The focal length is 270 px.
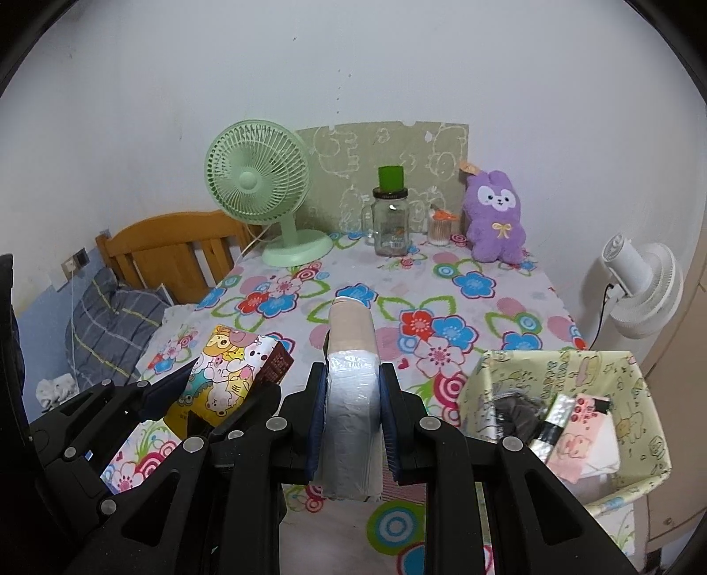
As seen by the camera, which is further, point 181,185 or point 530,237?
point 181,185

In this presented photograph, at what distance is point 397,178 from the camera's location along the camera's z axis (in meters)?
0.476

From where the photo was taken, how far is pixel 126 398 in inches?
3.75

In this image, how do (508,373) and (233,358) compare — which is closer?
(233,358)

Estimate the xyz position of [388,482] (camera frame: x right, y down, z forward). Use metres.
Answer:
(0.035, 0.169, 0.215)

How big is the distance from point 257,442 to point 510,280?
1.691 ft

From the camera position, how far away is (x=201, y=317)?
0.458 meters

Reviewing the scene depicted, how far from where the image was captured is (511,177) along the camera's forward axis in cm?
52.1

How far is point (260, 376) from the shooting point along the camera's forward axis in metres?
0.126

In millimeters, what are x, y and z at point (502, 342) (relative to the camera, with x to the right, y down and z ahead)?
(212, 55, 340)

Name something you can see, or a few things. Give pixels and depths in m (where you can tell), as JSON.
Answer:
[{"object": "taped roll", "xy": [351, 398], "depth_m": 0.102}, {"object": "basket", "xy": [636, 482]}]

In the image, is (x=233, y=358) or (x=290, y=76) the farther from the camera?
(x=290, y=76)

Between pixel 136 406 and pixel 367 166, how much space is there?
0.633m

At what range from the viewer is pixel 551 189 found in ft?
1.652

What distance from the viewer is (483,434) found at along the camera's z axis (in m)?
0.158

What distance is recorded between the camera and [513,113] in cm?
42.4

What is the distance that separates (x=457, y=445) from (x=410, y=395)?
0.103ft

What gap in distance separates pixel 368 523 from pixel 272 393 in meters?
0.168
